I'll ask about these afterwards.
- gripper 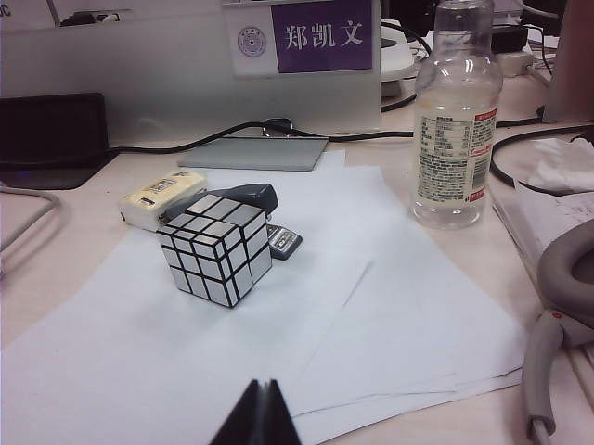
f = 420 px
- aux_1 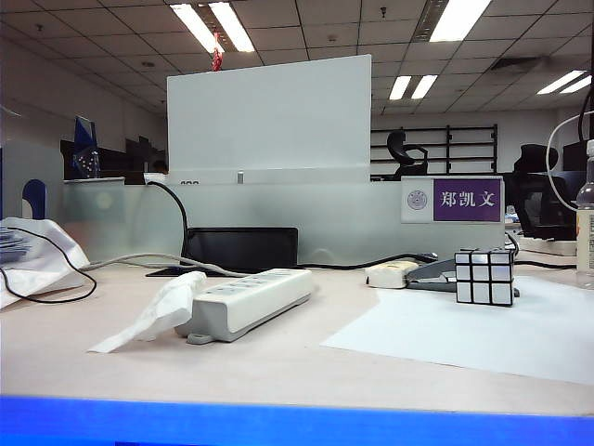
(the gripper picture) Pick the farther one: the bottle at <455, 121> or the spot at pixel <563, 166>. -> spot at pixel <563, 166>
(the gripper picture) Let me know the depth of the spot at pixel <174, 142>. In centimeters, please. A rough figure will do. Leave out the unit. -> 63
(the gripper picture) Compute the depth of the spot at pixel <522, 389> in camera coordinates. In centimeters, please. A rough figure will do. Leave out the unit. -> 22
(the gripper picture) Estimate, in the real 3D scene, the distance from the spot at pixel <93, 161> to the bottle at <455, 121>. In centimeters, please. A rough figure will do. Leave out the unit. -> 49
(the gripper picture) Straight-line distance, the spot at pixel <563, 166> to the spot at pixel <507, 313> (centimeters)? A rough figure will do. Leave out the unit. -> 21
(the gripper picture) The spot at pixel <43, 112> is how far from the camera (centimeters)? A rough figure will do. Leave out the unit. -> 61
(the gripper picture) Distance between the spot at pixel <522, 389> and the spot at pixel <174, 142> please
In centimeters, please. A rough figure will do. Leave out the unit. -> 55
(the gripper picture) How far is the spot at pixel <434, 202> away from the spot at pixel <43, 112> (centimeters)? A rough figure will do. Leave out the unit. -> 56
